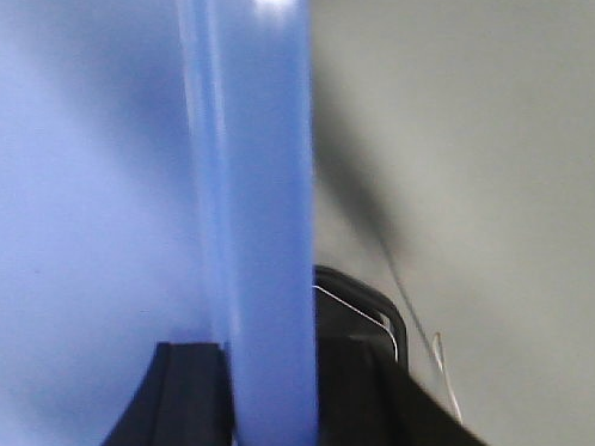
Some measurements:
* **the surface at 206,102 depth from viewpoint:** 3.1 inches
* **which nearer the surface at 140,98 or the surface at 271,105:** the surface at 271,105
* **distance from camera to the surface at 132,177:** 6.1 inches
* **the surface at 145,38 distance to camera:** 5.9 inches
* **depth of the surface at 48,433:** 6.9 inches
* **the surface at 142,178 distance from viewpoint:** 6.1 inches
